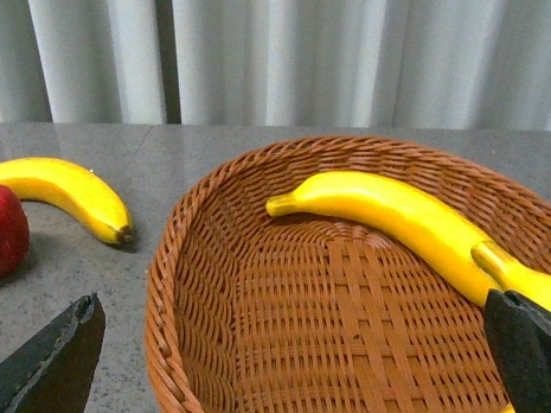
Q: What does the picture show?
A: It shows bananas in and beside a wicker basket on a grey surface, seen between dark gripper fingers.
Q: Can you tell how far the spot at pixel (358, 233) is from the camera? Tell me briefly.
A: Somewhere near 39.0 centimeters.
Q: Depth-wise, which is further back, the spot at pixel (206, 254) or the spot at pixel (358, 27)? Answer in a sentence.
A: The farther one is the spot at pixel (358, 27).
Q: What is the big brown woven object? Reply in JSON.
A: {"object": "basket"}
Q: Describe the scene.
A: A large brown wicker basket with yellow bananas in it sits on a grey surface. Another banana and a round red object lie to its left, and a pale curtain hangs behind. Dark gripper fingers show at both sides of the view.
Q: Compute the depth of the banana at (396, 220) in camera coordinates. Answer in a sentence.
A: The banana at (396, 220) sits about 36.1 centimeters away.
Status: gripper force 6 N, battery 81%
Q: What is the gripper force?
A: The gripper force is 6 N.
